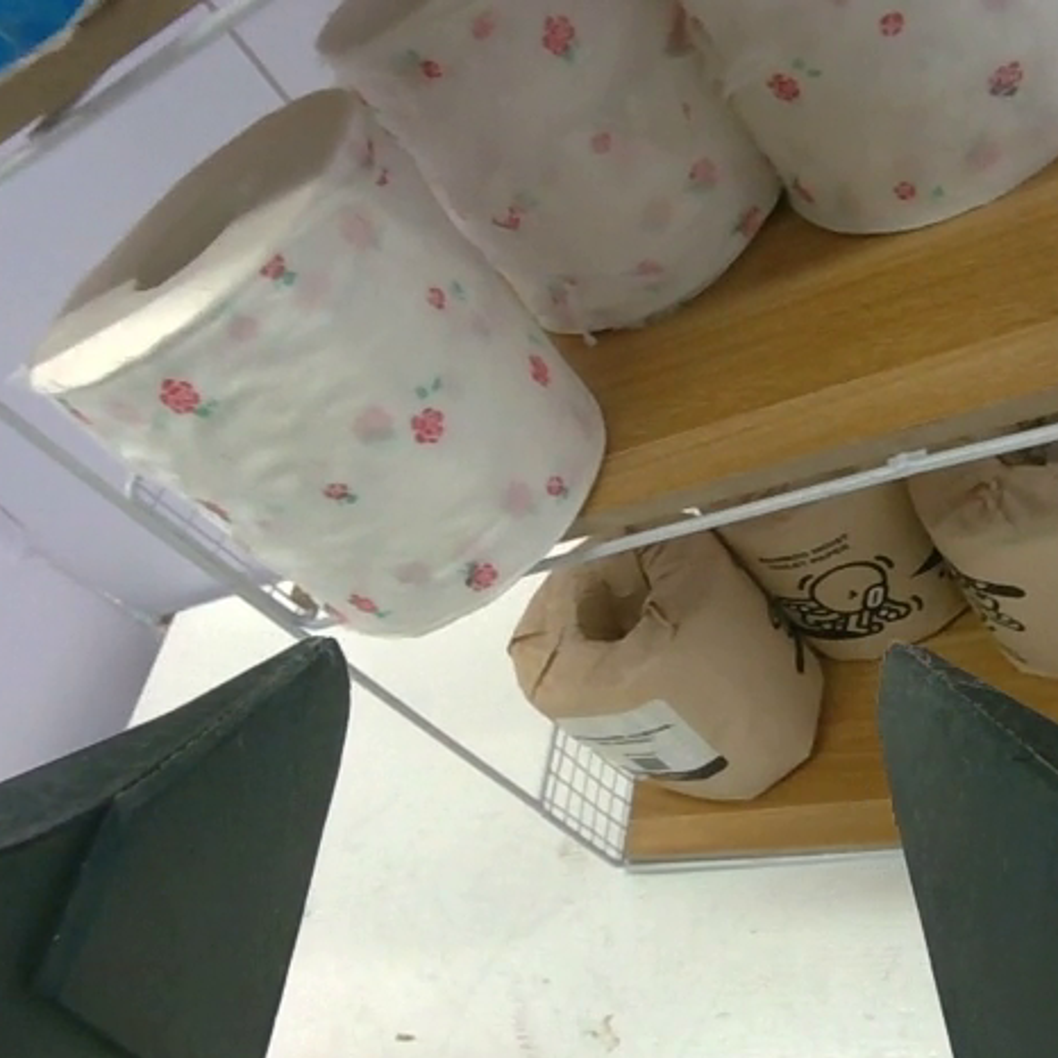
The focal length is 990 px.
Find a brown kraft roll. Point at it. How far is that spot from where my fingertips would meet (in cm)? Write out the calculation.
Where the fingertips would meet: pixel (610, 664), depth ≈ 14.9 cm
Brown kraft roll: pixel (668, 670), depth ≈ 40.6 cm
Forward = object depth − fingertip depth = 40.6 − 14.9 = 25.7 cm
Right of the fingertips ≈ 1.9 cm
Down from the fingertips ≈ 3.4 cm
Straight-line distance = √(forward² + right² + down²) = √(25.7² + 1.9² + 3.4²) = 26.0 cm
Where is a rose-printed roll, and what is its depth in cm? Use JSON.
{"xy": [294, 350], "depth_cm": 22.2}
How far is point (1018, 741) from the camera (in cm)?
10.2
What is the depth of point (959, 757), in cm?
11.6
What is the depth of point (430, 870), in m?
0.58
